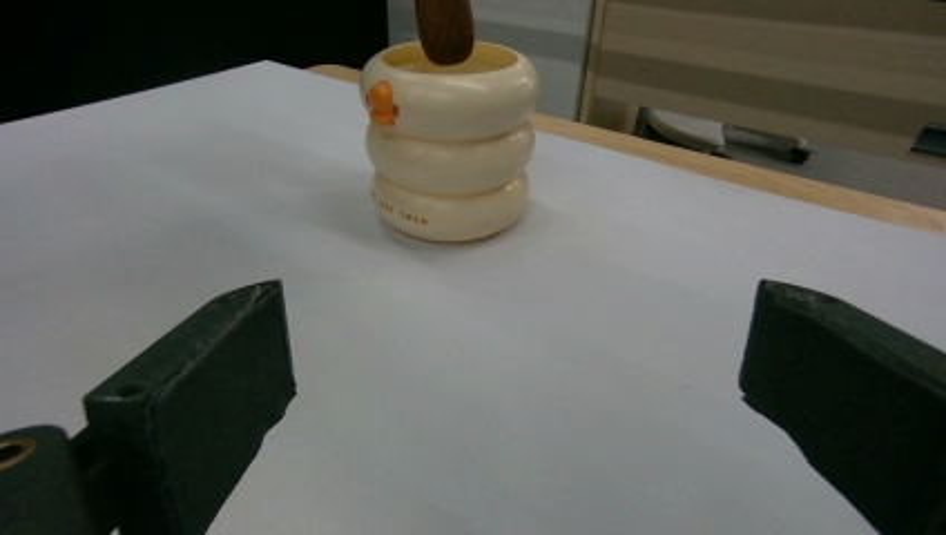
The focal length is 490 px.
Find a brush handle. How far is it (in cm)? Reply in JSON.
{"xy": [442, 30], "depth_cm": 25.4}
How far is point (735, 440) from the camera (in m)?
0.194
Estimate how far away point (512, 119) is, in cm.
26.0
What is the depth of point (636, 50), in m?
1.319
